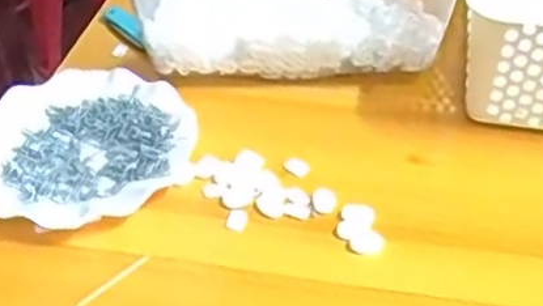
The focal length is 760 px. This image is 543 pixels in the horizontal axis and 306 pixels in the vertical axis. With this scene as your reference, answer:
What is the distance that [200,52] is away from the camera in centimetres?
68.6

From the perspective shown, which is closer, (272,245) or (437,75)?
(272,245)

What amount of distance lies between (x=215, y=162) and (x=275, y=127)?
6.8 centimetres

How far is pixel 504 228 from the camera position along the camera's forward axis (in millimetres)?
570

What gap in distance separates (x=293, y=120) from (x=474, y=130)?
15.4 centimetres

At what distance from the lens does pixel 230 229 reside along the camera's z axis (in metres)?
0.56

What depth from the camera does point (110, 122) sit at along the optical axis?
64.4 cm

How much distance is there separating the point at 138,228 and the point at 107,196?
38mm

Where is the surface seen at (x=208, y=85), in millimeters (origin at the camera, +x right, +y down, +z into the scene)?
(-56, -60, 684)

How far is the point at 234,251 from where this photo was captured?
550 mm

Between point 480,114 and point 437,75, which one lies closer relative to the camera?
point 480,114

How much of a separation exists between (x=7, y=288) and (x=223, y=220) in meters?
0.16

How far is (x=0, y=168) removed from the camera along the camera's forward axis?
0.59m

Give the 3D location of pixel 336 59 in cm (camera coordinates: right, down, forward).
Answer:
(5.8, -8.3, 68.4)

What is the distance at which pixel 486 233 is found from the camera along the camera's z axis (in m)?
0.57

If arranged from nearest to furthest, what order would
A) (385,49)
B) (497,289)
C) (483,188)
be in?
(497,289) → (483,188) → (385,49)

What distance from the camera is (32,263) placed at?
53.5 cm

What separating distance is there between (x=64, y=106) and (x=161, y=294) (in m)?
0.22

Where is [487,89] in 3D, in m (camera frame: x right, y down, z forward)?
(0.174, -0.051, 0.622)

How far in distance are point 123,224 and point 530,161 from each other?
331 millimetres

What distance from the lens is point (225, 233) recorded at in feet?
1.84

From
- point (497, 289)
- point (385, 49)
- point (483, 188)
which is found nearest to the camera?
point (497, 289)
